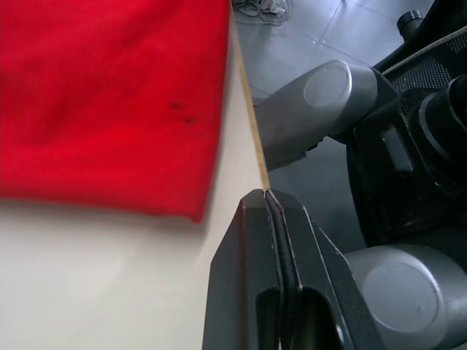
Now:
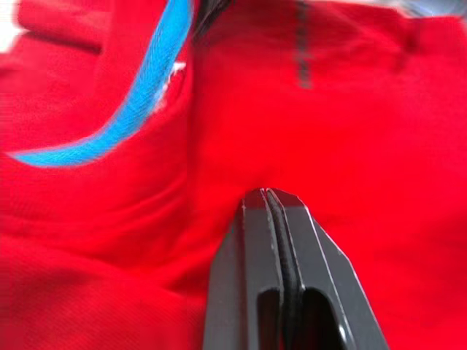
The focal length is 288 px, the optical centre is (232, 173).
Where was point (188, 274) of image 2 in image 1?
out of view
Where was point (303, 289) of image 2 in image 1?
on the gripper
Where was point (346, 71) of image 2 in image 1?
out of view
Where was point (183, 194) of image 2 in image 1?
out of view
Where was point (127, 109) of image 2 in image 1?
out of view
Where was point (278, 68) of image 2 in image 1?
out of view
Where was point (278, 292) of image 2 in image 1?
on the gripper
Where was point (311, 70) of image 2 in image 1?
out of view
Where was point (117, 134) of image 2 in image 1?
out of view
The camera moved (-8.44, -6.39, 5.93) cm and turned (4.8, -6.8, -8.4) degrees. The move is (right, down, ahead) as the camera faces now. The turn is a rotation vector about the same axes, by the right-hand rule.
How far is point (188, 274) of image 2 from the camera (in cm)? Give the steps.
Match in image 1: out of view, so can't triangulate
Depth by eye ≈ 7.7 cm
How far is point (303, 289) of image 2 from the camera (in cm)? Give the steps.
Match in image 1: it moves with the camera, so can't triangulate
Depth by eye ≈ 5.7 cm
